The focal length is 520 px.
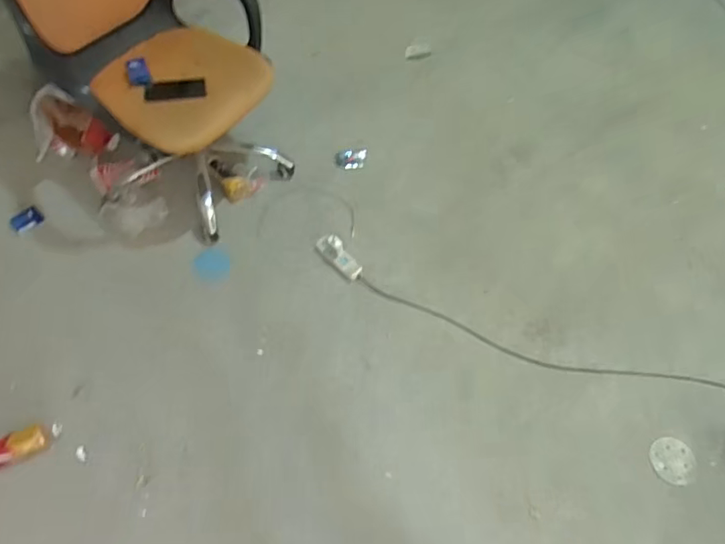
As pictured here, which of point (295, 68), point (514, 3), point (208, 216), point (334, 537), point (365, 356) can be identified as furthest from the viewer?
point (514, 3)

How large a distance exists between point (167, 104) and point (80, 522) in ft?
3.597

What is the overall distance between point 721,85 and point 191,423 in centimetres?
213.5

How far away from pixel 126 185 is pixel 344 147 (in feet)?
2.441

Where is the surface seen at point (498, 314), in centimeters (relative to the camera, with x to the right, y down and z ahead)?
(40.7, 12.7, 156.8)

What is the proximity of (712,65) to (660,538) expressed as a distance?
174.7cm

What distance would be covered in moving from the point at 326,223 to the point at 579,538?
1124mm

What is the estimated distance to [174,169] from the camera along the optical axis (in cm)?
166.8

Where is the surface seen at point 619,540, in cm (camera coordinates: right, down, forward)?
(63.6, 66.4, 129.7)

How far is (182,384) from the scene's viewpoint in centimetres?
140.8

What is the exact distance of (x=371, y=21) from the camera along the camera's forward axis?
2047mm

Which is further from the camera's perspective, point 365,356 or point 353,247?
point 353,247

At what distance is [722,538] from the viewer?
1.311 meters

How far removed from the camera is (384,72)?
205.9 centimetres

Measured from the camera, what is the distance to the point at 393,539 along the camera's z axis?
124.9 centimetres

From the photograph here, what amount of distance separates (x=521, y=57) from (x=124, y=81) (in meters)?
1.467

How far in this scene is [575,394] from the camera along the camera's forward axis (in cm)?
146.3

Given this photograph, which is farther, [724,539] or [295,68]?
[295,68]

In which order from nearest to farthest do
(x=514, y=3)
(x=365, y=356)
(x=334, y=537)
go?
(x=334, y=537)
(x=365, y=356)
(x=514, y=3)

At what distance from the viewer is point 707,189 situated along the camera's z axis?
5.657 feet

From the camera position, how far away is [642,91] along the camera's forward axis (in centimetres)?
183.9

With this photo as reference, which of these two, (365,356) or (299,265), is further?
(299,265)

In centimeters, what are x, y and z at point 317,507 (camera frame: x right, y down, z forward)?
(-11.0, 58.1, 128.9)
